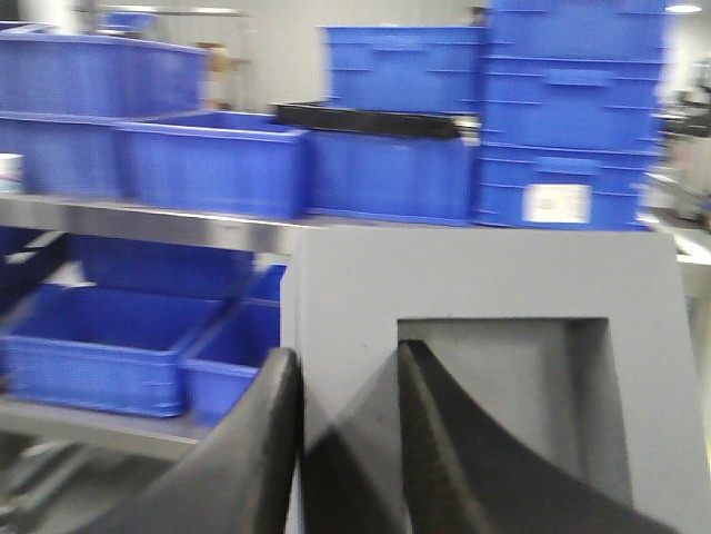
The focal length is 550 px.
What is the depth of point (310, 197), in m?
1.059
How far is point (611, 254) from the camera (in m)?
0.138
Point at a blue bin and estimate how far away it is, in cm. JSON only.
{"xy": [208, 161], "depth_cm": 100.7}
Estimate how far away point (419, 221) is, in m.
0.968
